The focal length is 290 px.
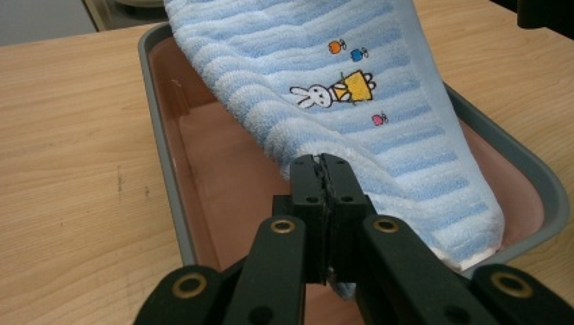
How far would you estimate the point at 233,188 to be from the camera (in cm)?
24.8

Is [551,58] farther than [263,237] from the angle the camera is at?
Yes

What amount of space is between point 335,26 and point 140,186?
200mm

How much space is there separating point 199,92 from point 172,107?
0.116ft

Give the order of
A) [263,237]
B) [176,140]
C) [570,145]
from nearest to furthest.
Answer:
[263,237]
[176,140]
[570,145]

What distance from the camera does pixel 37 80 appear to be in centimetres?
33.6

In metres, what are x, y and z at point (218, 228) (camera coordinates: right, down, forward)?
(-0.052, 0.050, 0.225)

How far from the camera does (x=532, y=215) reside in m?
0.158

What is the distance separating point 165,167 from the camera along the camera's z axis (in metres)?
0.154

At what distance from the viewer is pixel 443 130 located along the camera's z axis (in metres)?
0.168

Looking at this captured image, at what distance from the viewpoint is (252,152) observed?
0.275 metres

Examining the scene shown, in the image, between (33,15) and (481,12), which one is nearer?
(481,12)

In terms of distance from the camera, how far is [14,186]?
0.806 feet

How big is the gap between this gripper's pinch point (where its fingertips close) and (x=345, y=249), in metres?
0.037

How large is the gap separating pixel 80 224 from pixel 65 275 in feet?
0.130

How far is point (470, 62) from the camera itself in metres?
0.395

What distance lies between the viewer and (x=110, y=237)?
0.220 metres

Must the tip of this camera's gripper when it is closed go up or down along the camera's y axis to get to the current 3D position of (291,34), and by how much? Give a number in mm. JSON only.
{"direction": "up", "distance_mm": 92}

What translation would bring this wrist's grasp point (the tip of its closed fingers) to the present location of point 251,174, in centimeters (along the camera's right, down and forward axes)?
(-4.1, 0.3, 14.6)

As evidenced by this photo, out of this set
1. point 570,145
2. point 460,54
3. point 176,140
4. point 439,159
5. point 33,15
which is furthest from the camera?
point 33,15

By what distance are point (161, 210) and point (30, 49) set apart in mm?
326

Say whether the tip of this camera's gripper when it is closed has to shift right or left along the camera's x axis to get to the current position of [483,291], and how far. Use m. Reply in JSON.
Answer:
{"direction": "right", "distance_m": 0.027}

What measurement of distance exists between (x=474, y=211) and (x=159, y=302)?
0.152 meters

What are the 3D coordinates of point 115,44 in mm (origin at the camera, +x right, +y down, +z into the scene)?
(-231, -160, 393)

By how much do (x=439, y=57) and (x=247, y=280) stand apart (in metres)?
0.441

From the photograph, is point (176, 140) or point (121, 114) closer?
point (176, 140)

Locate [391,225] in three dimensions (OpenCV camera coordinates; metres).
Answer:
(0.026, 0.015, 0.072)
